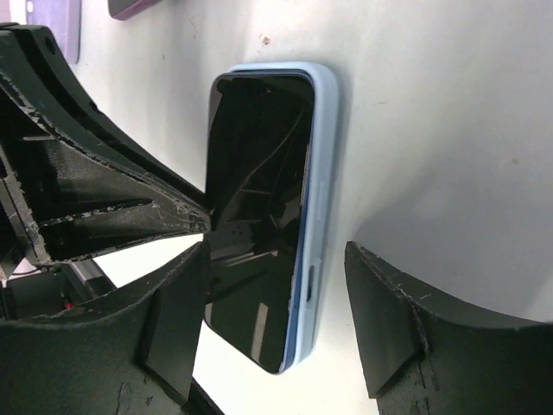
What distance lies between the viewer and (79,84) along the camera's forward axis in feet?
0.562

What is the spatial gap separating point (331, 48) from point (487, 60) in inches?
2.48

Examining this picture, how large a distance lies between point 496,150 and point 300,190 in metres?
0.074

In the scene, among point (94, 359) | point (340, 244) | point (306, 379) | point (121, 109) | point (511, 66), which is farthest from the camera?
point (121, 109)

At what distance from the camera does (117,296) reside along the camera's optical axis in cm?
8.7

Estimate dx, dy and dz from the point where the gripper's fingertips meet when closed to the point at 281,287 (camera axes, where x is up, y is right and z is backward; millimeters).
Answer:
(-20, 2, -12)

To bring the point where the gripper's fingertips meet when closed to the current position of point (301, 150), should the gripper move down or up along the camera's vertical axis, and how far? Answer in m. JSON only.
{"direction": "up", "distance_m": 0.042}

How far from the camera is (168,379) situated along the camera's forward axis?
94 mm

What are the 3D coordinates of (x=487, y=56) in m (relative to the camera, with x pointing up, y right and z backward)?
(0.049, 0.067, -0.107)

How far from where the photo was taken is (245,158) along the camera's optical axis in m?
0.167

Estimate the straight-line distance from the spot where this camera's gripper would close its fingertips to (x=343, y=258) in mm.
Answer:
31

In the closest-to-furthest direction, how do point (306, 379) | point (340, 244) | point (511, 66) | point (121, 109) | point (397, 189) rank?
point (511, 66)
point (397, 189)
point (340, 244)
point (306, 379)
point (121, 109)

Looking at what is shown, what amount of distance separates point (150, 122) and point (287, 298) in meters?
0.185

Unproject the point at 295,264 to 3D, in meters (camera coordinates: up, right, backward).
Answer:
(-0.025, 0.007, -0.154)

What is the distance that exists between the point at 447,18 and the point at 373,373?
0.395ft

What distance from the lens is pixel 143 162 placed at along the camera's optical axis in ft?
0.574

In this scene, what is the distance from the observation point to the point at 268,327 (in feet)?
0.560

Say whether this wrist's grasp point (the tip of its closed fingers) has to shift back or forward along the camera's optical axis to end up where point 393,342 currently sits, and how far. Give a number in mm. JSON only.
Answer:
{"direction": "back", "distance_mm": 63}

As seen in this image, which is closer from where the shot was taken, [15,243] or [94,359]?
[94,359]

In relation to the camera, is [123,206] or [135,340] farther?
[123,206]

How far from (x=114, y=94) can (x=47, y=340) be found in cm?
31.0

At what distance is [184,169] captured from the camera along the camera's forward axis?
23.8 centimetres

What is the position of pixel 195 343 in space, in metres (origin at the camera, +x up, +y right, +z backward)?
(-0.049, -0.031, -0.124)

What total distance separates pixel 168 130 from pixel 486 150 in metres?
0.206

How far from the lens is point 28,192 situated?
0.145 meters

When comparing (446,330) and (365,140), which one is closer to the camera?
(446,330)

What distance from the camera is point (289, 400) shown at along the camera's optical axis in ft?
0.625
